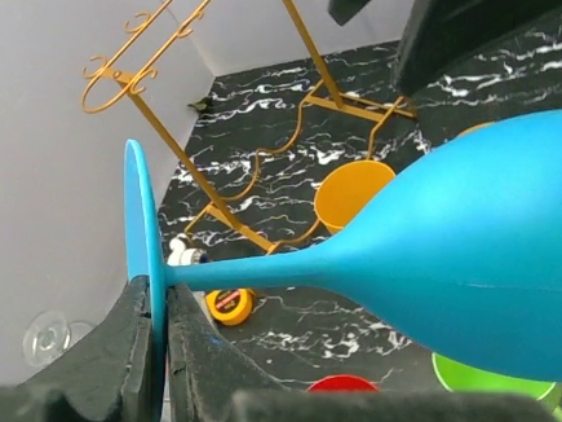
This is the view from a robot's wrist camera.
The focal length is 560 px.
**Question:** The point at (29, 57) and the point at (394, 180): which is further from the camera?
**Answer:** the point at (29, 57)

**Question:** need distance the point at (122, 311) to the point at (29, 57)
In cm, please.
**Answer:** around 73.7cm

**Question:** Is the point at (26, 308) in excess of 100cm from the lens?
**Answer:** no

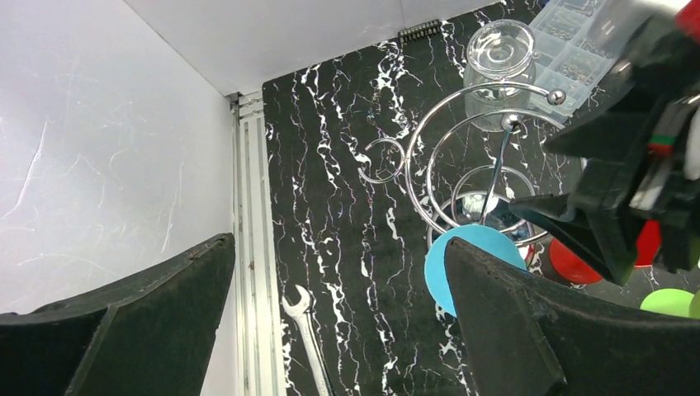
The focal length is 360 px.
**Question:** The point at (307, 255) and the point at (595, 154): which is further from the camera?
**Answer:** the point at (307, 255)

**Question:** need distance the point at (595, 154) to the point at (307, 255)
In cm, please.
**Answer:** around 44.1cm

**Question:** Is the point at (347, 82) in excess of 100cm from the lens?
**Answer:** no

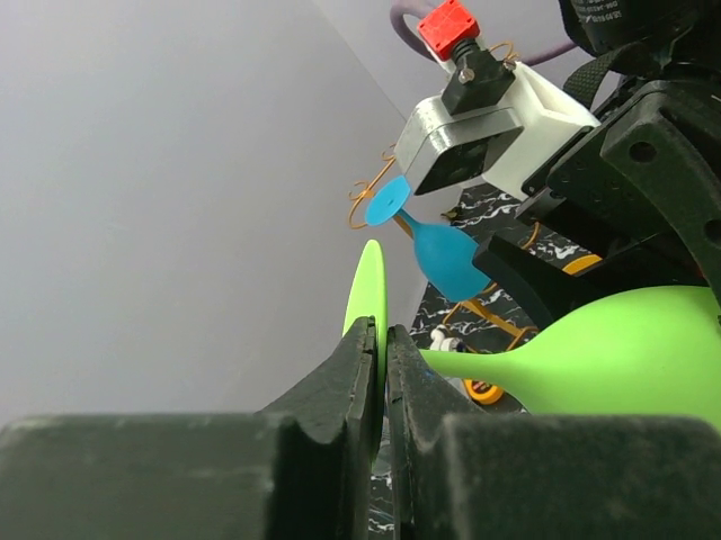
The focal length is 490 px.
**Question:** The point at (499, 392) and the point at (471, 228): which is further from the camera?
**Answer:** the point at (471, 228)

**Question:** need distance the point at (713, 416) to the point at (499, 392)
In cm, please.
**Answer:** around 59.4cm

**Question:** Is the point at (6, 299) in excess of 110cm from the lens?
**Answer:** no

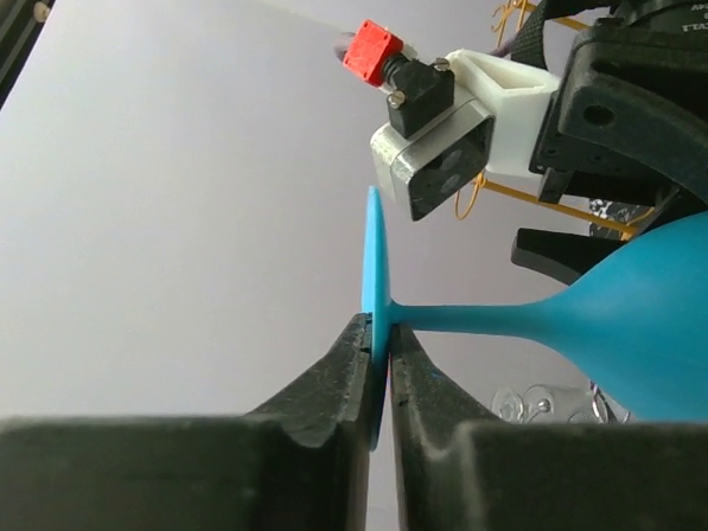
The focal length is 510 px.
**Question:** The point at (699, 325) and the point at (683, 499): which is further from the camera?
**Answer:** the point at (699, 325)

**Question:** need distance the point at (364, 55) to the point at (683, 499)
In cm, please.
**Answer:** around 18.2cm

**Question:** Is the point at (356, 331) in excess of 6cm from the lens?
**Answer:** yes

